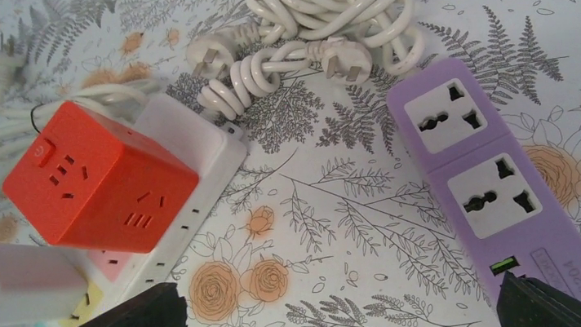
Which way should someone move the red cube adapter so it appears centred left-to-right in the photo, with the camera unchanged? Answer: right
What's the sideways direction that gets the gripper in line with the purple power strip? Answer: right
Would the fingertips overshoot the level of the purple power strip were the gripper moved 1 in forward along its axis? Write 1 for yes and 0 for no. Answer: 0
